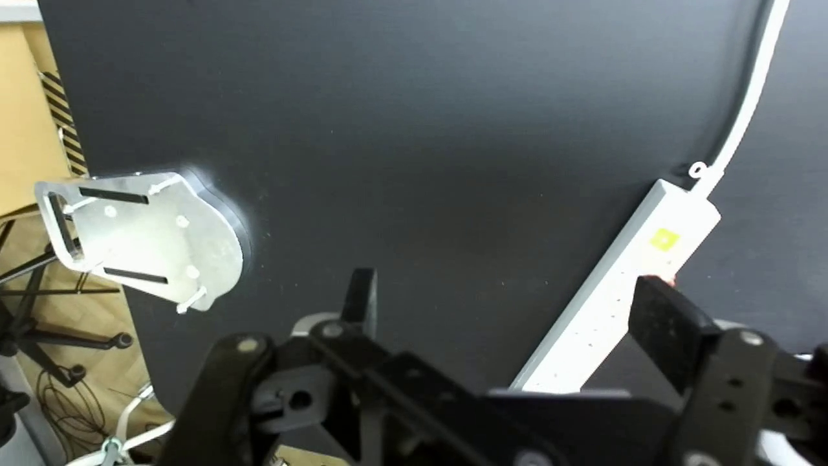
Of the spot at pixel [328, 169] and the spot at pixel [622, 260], the spot at pixel [328, 169] is lower.
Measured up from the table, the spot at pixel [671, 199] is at 2.3 cm.
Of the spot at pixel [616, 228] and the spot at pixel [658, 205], the spot at pixel [616, 228] is lower.
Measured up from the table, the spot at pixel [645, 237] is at 2.6 cm.
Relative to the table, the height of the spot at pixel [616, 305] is 2.6 cm.
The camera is 45.5 cm above the table.
